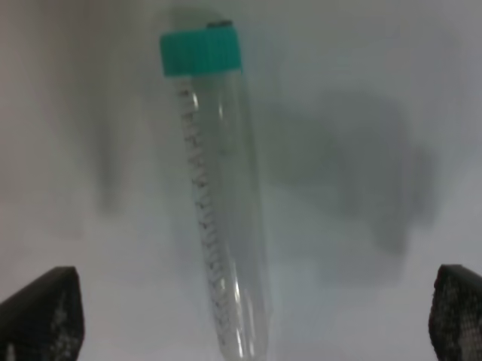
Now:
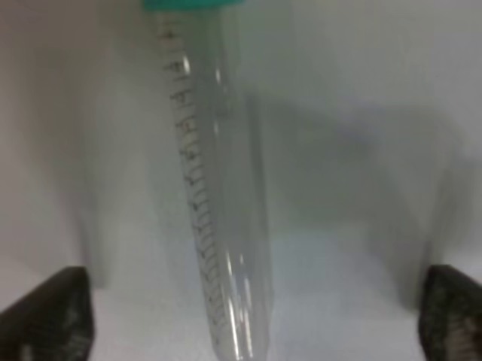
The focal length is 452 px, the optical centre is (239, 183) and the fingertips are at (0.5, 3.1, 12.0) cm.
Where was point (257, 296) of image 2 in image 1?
[258, 305]
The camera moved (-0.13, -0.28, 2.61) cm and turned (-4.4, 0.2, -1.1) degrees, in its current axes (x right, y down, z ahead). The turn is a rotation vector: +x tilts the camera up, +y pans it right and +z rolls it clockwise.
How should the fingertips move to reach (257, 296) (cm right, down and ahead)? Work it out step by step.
In image 1: (258, 305)
Lens distortion: small
Corrected for the turn = (258, 305) rotated by (4.4, -0.2, 1.1) degrees = (254, 269)
Shift in y = 269 − 296 = -27 px
Pixels from centre = 269 − 183 = 86 px
Depth = (focal length × move down − pixels from centre × move ahead) ÷ shift = (452 × (-0.28) − 86 × 2.61) ÷ (-27) = (-126.56 − 224.46) ÷ (-27) = -351.02 ÷ (-27) = 13.0 cm
Right of the camera = (x − centre x) × depth ÷ focal length = (257 − 239) × 13.0 ÷ 452 = 0.5 cm
Down from the camera = (y − centre y) × depth ÷ focal length = (296 − 183) × 13.0 ÷ 452 = 3.2 cm
Offset = (right, down, depth) − fingertips = (0.5, 3.2, 13.0) − (0.5, 3.1, 12.0) = (0.0, 0.1, 1.0) cm
Between the fingers? maybe
